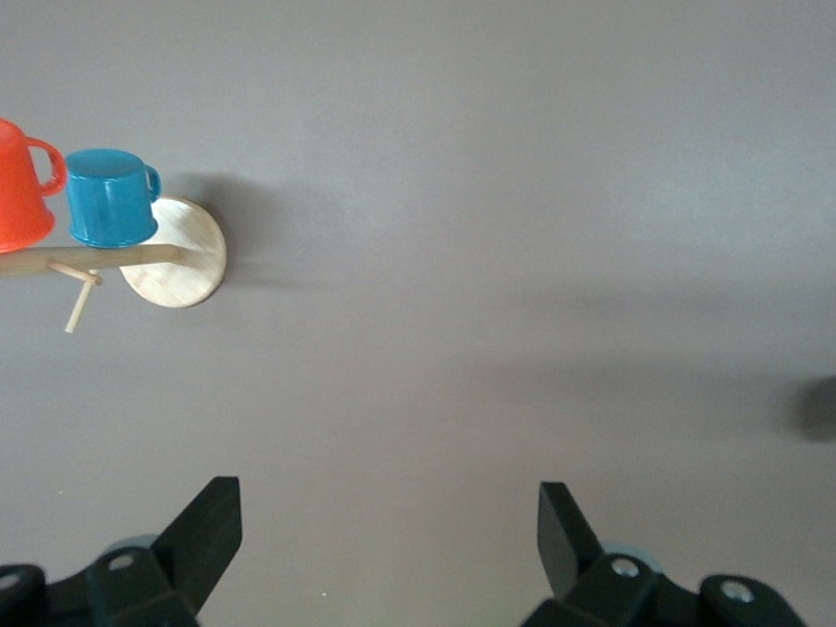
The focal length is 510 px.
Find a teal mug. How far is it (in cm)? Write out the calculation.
Location: (111, 199)
Endpoints: (112, 149), (112, 247)
Size in pixels = 247 − 149 = 98 px
Physical size ≈ 8.7 cm
Distance = focal length × physical size ÷ size in pixels = 510 × 8.7 ÷ 98 = 45.3 cm
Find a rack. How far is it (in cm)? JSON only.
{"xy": [184, 255], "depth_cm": 58.3}
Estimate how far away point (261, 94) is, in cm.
56.4
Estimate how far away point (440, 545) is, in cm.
64.8
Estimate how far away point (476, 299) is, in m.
0.593
